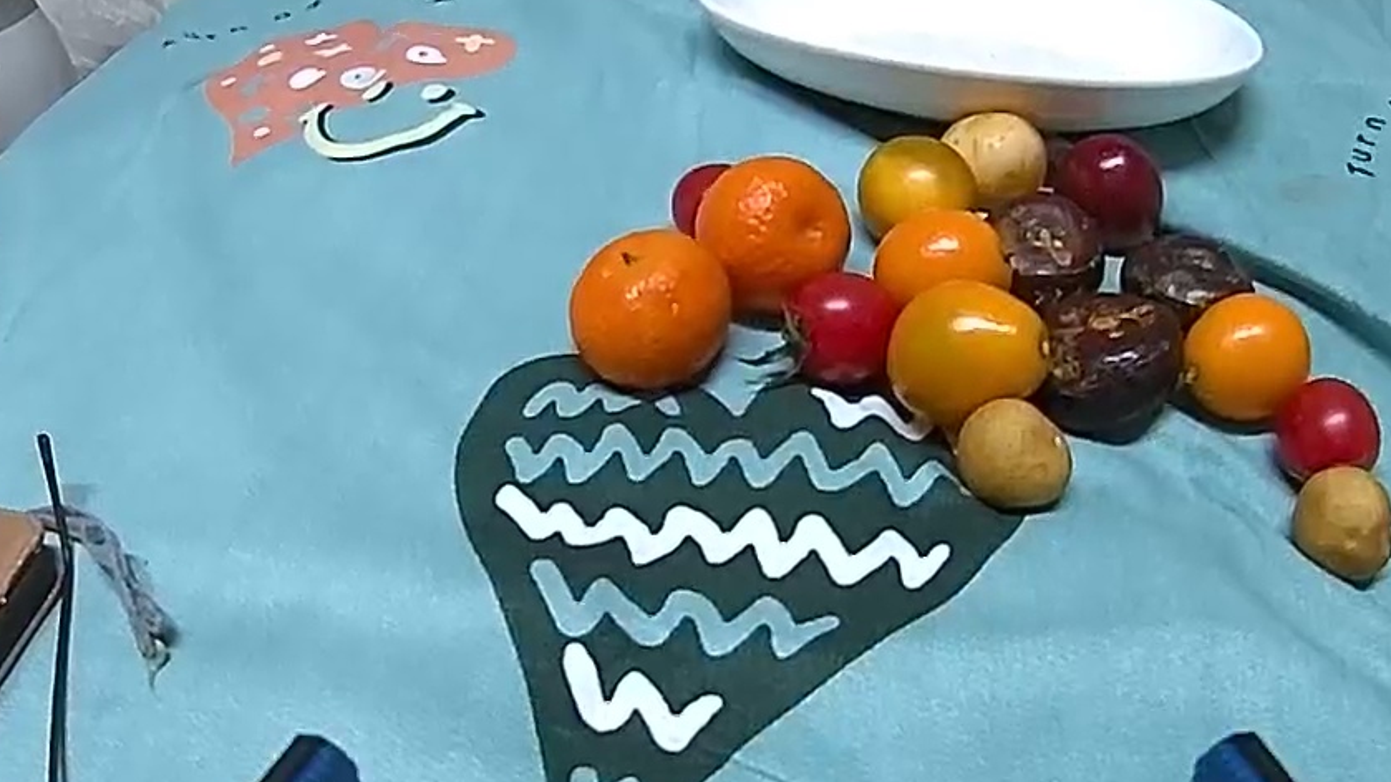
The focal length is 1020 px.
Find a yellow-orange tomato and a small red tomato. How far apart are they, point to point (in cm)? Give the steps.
Yellow-orange tomato: at (969, 345), depth ~ 24.4 cm
Small red tomato: at (1328, 426), depth ~ 23.4 cm
Difference in the image plane ~ 9.7 cm
Depth difference = 24.4 - 23.4 = 1.0 cm
Total distance = sqrt(difference in the image plane**2 + depth difference**2) = sqrt(9.7**2 + 1.0**2) = 9.8 cm
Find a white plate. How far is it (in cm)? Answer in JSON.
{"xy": [914, 22], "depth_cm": 47.4}
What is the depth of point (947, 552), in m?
0.23
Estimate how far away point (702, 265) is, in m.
0.27
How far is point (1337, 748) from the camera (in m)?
0.17
